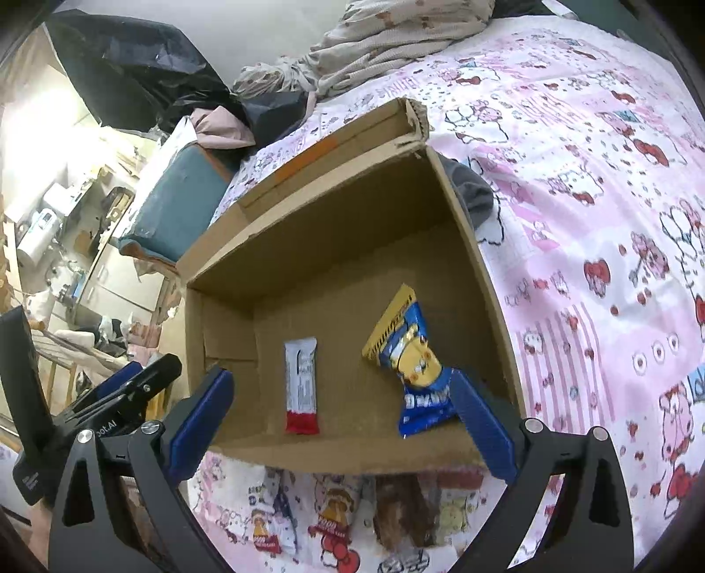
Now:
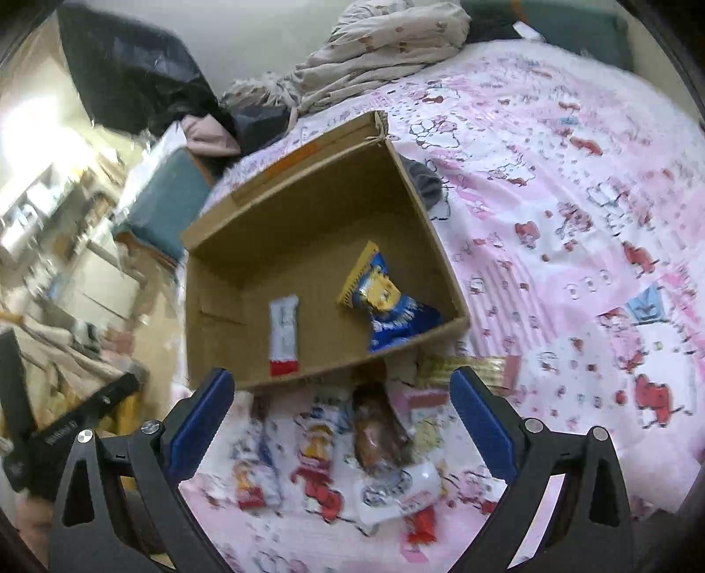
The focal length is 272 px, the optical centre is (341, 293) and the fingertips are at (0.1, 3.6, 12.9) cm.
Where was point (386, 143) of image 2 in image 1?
[427, 153]
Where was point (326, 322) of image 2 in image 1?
[349, 375]
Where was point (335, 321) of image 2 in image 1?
[360, 376]
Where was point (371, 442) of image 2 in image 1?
[392, 522]
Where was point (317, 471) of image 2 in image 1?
[335, 534]
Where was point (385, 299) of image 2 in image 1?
[421, 371]
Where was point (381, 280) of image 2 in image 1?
[418, 345]
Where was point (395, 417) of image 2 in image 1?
[421, 499]
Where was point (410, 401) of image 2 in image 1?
[439, 479]
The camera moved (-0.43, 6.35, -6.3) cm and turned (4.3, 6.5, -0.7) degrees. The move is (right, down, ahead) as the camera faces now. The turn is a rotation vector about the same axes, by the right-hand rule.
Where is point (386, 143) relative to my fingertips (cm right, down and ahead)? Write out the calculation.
Match in image 1: (427, 153)
Lens distortion: too large to triangulate
Depth by eye: about 22.2 cm
Right of the camera: about 4.2 cm
Down from the camera: about -13.8 cm
From the fingertips = (right, down, depth) - fingertips = (4.2, -13.8, 22.2) - (0.1, 3.6, 12.9) = (4.1, -17.4, 9.3) cm
If I closed now, would that point be between the fingertips? no
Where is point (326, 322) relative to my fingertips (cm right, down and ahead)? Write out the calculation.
Match in image 1: (349, 375)
Lens distortion: small
Without the rotation = (349, 375) rotated by (-4.3, -6.5, 0.7) degrees = (317, 398)
Parallax in y = 398 - 322 = 76 px
Pixels from centre = 398 - 293 = 105 px
Depth = (focal length * move down - pixels from centre * move ahead) / parallax = (272 * 6.35 - 105 * (-6.3)) / 76 = (1727.2 - (-661.5)) / 76 = 2388.7 / 76 = 31.4 cm
Right of the camera = (x - centre x) * depth / focal length = (326 - 341) * 31.4 / 272 = -1.7 cm
Down from the camera = (y - centre y) * depth / focal length = (322 - 293) * 31.4 / 272 = 3.3 cm
From the fingertips = (right, down, depth) - fingertips = (-1.7, 3.3, 31.4) - (0.1, 3.6, 12.9) = (-1.8, -0.3, 18.5) cm
If I closed now, would that point be between the fingertips? no
